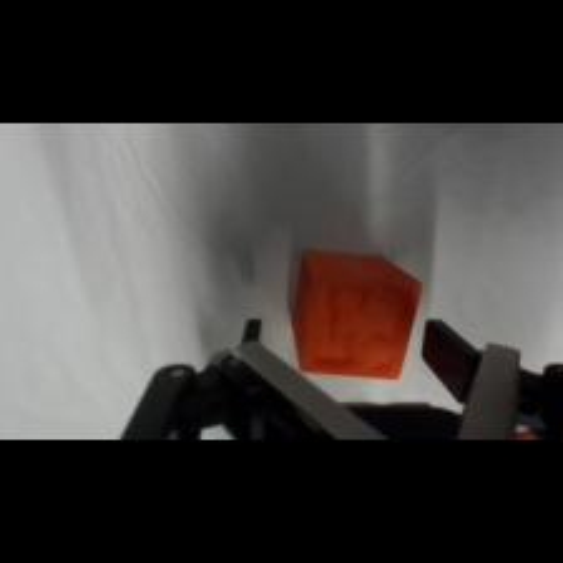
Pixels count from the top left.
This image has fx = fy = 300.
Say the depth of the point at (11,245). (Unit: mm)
Roughly 186 millimeters

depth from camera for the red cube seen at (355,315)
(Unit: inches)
Roughly 6.1 inches

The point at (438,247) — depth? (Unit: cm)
Roughly 19.8 centimeters

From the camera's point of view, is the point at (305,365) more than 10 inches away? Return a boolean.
False

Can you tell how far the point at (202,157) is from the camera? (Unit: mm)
Roughly 177 millimeters

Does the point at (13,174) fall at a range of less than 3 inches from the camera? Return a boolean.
False

